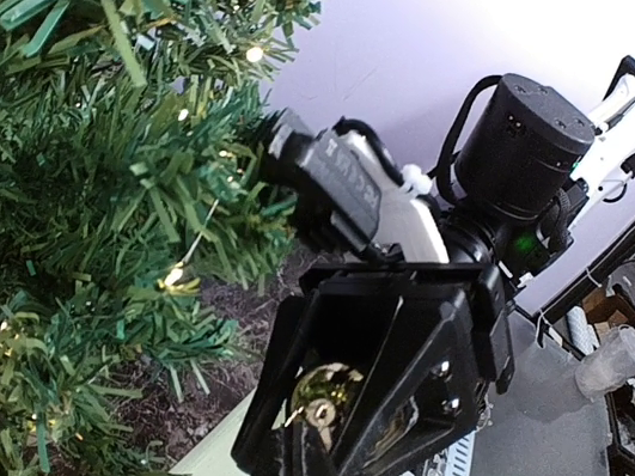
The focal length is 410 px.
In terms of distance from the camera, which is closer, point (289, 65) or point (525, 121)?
point (525, 121)

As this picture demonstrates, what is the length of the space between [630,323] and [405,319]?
12.400 ft

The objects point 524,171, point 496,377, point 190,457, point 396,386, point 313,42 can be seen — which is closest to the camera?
point 396,386

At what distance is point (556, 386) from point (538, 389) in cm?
7.1

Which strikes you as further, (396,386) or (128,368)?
(128,368)

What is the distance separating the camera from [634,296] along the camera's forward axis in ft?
9.664

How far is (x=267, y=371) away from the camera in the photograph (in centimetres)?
16.5

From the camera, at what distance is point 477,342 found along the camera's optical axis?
0.487ft

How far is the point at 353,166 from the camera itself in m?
0.139

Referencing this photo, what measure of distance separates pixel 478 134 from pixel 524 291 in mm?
653

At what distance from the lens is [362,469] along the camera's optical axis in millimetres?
130

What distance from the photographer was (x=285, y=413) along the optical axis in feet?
0.509

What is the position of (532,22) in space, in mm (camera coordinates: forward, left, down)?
(507, -334, -322)

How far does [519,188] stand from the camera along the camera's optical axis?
18.7 centimetres

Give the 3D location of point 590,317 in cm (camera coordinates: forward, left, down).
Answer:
(294.1, -233.8, 68.4)

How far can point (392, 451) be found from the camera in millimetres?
139

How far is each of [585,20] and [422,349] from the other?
627 mm

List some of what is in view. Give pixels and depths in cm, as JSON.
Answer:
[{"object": "round gold bauble", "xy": [318, 398], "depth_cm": 14.6}]
